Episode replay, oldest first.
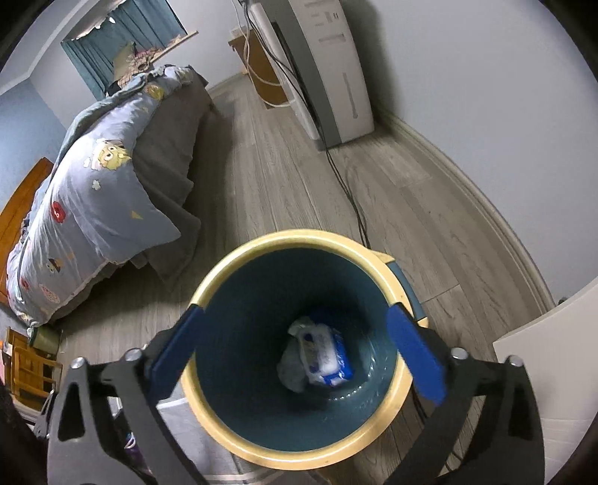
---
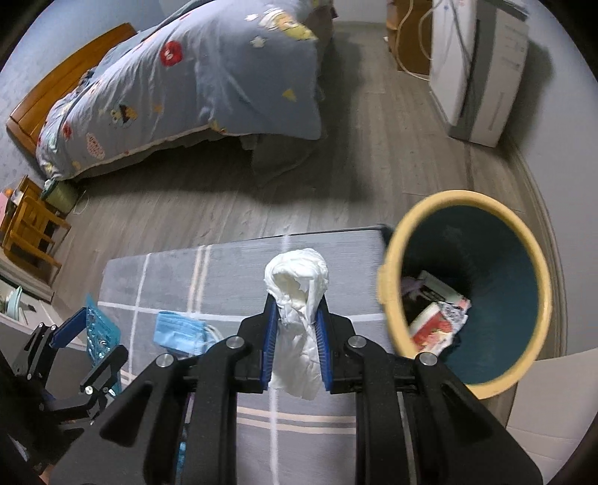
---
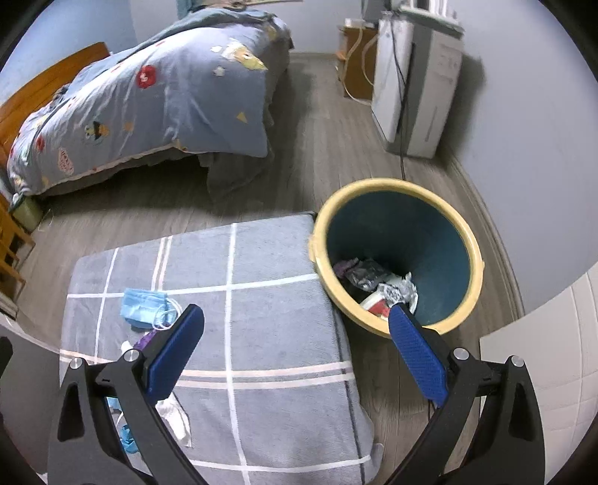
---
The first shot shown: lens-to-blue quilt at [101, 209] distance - 41.9 centimetres.
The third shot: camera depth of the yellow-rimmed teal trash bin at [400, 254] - 46.1 centimetres.
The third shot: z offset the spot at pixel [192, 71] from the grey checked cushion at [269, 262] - 9.7 centimetres.
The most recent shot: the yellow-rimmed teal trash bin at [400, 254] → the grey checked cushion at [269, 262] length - 29.9 centimetres.
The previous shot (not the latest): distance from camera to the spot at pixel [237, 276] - 29.5 centimetres.
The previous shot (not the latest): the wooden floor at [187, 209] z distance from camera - 69.6 centimetres.
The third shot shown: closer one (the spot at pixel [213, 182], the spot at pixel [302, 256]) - The spot at pixel [302, 256].
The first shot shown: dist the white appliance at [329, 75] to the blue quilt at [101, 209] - 73.8 centimetres.
